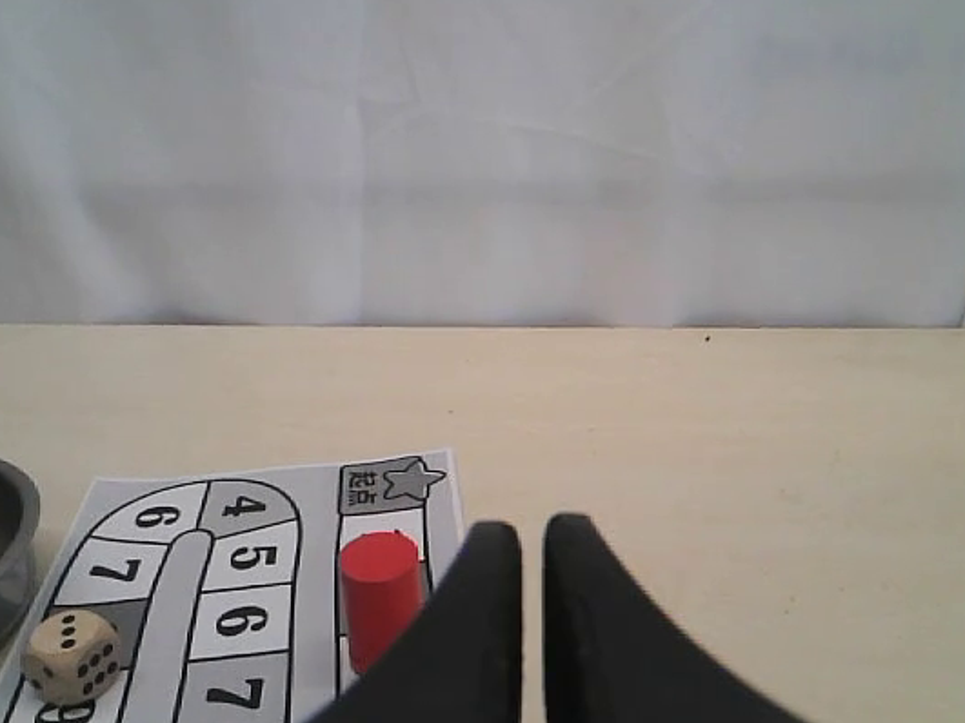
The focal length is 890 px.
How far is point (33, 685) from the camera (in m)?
0.390
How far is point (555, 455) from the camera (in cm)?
54.6
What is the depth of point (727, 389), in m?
0.617
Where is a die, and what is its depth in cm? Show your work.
Position in the image: (71, 656)
Edge pixels: (71, 611), (71, 705)
Span in the image = 705 - 611 = 94 px
Physical span ~ 3.9 cm
Distance = focal length * physical span / span in the image = 890 * 3.9 / 94 = 36.9 cm
